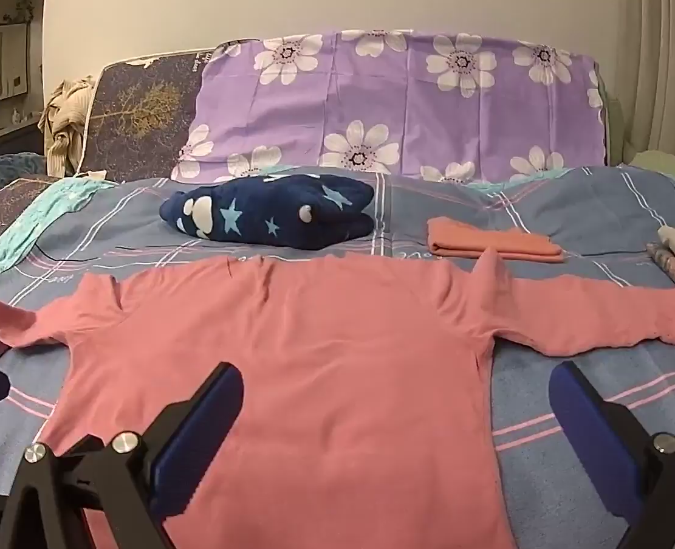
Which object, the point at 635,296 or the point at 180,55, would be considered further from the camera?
the point at 180,55

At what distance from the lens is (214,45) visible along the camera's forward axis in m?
1.177

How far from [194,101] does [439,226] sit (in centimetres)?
99.7

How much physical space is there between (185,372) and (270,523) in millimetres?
162

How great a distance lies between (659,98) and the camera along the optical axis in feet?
2.932

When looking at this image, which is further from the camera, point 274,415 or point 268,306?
point 268,306

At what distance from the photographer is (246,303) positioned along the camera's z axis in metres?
0.406

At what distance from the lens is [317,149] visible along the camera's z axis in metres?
1.103

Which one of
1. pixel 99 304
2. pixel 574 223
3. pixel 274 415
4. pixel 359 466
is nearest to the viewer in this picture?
pixel 359 466

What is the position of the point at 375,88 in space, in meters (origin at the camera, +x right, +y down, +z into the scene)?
(0.104, -0.583, 1.076)

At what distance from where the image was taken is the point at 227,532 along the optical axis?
18.7 centimetres

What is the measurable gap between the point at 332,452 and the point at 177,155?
3.811 feet

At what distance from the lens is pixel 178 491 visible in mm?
71

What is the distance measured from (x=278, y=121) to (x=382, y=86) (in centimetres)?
34.6

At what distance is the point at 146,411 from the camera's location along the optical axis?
10.59 inches

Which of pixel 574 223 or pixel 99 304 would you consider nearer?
pixel 99 304

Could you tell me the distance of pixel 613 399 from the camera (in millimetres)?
243

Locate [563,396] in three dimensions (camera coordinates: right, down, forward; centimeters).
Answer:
(6.6, 3.8, 9.4)

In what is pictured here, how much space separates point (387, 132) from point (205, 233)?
0.691 meters

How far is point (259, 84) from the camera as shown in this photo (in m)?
1.121

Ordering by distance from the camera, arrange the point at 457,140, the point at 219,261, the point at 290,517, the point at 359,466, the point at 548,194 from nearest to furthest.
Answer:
the point at 290,517 → the point at 359,466 → the point at 219,261 → the point at 548,194 → the point at 457,140

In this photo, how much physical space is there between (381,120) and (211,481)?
1.079 m

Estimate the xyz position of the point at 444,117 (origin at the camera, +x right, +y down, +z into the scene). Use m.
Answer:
(0.322, -0.490, 1.062)
